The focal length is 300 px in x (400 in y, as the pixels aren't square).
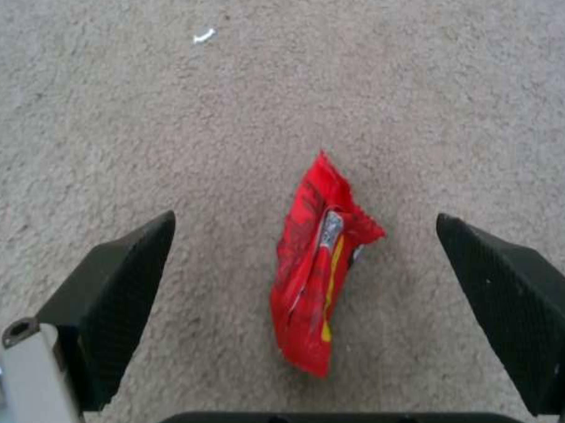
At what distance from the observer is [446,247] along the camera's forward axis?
117 millimetres

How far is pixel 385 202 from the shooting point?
151 mm

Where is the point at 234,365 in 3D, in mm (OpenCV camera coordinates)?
(-20, 49, 127)

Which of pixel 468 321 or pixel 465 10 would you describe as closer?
pixel 468 321

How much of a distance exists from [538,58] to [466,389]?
0.523 ft

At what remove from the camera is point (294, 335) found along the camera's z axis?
112 mm

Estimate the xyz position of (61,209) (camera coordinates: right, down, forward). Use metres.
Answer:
(-0.112, -0.001, 0.149)

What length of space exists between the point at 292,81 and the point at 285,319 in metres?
0.11

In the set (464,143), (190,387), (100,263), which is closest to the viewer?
(100,263)

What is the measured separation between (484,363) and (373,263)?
54mm

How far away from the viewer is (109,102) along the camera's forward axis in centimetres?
17.0

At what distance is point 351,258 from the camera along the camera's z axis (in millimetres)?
137

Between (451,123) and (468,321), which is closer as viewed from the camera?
(468,321)

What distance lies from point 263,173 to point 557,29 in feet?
0.66

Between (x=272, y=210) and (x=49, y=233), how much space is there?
0.362 ft

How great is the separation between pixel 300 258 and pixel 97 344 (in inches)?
3.09

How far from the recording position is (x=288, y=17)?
0.627 ft

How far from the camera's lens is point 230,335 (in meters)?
0.13

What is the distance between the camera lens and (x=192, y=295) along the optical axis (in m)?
0.14

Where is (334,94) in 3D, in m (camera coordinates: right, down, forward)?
(0.030, -0.051, 0.172)

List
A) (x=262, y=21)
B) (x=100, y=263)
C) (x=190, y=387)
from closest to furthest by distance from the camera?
(x=100, y=263) < (x=190, y=387) < (x=262, y=21)

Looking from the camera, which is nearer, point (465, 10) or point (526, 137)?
point (526, 137)

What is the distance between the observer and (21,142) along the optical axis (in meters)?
0.16
